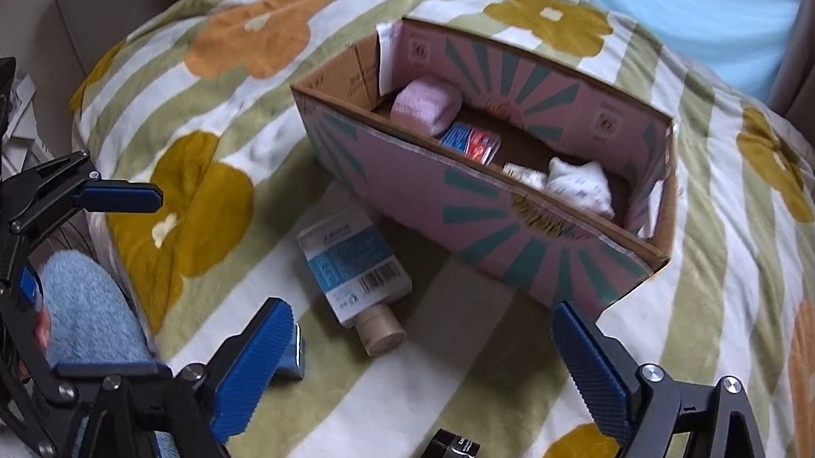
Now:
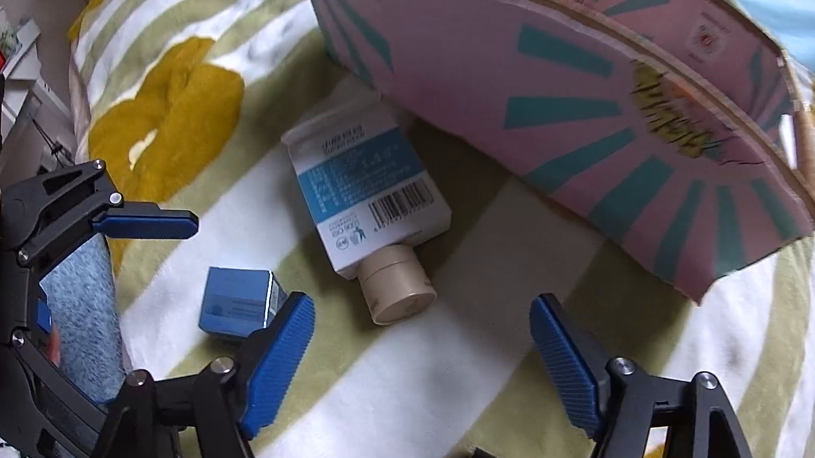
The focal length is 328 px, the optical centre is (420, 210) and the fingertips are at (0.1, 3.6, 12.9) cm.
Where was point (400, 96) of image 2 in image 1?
[373, 201]
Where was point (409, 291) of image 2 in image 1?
[388, 331]
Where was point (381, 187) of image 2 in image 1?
[365, 267]
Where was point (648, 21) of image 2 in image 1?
[559, 117]
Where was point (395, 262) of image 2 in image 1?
[378, 314]
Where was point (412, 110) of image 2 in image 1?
[381, 211]
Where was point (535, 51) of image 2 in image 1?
[454, 183]
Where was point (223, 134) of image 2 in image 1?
[241, 224]
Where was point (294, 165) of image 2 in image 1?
[305, 253]
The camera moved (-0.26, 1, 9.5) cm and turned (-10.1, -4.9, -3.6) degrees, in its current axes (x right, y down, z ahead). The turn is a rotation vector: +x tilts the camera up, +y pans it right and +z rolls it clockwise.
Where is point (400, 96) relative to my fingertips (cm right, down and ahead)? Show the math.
Same point in image 1: (373, 201)
Lens distortion: too large to triangulate
Depth ≈ 20.5 cm
Right of the camera ≈ -1.3 cm
Down from the camera ≈ -7.4 cm
From the fingertips = (right, down, depth) − fingertips = (-1.3, -7.4, 20.5) − (0.1, 3.6, 12.9) = (-1.4, -11.0, 7.6) cm
Between the fingers? no
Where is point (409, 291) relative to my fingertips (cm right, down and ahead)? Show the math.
Same point in image 1: (388, 331)
Lens distortion: too large to triangulate
Depth ≈ 14.9 cm
Right of the camera = (x − centre x) × depth ÷ focal length = (409 − 420) × 14.9 ÷ 328 = -0.5 cm
Down from the camera = (y − centre y) × depth ÷ focal length = (291 − 210) × 14.9 ÷ 328 = 3.7 cm
From the fingertips = (right, down, depth) − fingertips = (-0.5, 3.7, 14.9) − (0.1, 3.6, 12.9) = (-0.6, 0.1, 2.0) cm
Between the fingers? no
